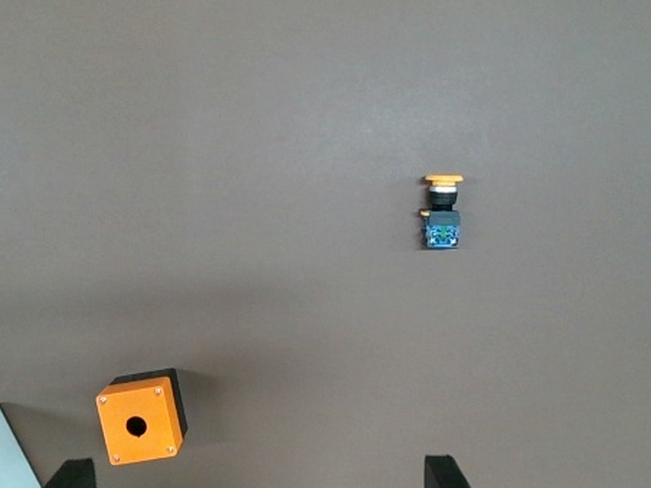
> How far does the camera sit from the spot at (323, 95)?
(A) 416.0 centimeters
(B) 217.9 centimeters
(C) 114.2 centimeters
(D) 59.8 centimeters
D
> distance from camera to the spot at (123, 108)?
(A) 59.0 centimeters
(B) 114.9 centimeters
A
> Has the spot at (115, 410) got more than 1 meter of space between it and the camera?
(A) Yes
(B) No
B
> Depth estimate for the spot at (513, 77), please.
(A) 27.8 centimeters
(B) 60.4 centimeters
B
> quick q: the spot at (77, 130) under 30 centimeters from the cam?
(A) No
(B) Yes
A
